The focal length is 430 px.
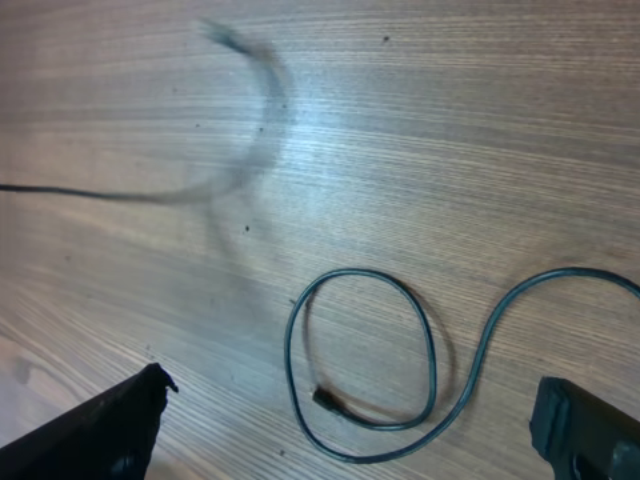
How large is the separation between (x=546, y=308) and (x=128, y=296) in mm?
459

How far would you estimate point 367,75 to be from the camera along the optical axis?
358 millimetres

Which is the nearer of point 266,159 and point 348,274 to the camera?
point 348,274

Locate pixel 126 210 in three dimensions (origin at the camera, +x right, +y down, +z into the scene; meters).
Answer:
(-0.229, -0.036, 0.531)

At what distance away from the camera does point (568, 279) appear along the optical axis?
0.287 metres

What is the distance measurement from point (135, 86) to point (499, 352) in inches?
18.71

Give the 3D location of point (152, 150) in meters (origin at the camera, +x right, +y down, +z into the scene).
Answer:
(-0.187, -0.102, 0.502)

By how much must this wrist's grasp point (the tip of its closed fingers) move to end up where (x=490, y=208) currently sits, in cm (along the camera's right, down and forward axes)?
(11.9, -5.8, 21.7)

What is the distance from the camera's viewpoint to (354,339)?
37.8cm

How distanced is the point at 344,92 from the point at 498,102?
0.129 m

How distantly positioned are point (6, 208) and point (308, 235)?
0.537 meters

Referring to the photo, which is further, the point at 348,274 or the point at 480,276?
the point at 348,274

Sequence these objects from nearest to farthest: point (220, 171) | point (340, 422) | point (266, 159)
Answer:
point (340, 422) < point (266, 159) < point (220, 171)

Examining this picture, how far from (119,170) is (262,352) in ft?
0.933

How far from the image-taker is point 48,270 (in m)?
0.627

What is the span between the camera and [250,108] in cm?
42.5

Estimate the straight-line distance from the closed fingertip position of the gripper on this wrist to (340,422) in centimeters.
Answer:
32.4

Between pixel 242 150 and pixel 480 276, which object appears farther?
pixel 242 150

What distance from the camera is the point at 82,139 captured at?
1.868 ft

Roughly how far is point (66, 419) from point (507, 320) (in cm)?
29.9

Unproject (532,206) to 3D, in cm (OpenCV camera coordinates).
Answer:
(15.2, -2.4, 29.6)

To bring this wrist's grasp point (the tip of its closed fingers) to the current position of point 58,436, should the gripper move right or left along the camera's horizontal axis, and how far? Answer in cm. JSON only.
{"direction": "left", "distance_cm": 4.6}

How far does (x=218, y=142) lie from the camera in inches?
17.67

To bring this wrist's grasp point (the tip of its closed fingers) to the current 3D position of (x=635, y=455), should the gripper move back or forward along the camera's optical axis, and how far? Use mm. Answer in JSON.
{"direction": "back", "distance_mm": 34}

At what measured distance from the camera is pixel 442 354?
0.337 m

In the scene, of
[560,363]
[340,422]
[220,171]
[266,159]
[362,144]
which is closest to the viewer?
[560,363]

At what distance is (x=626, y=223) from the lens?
267mm
